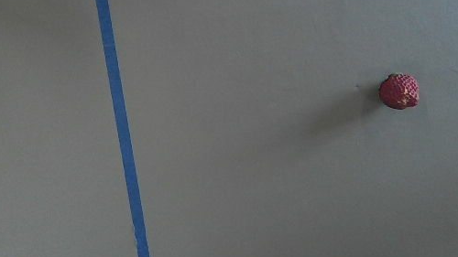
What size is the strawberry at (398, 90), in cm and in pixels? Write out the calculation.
Real size: about 2.9 cm
Edge pixels: (398, 74), (398, 109)
Apparent size = 109 - 74 = 35 px
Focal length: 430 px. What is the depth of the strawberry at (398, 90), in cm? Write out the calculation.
Depth = focal length * real size / apparent size = 430 * 2.9 / 35 = 35.6 cm
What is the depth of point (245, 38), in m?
0.36
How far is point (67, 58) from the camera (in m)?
0.35
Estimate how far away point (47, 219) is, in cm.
36.1
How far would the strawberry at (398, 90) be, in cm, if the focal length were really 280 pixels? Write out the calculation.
Depth = focal length * real size / apparent size = 280 * 2.9 / 35 = 23.2 cm
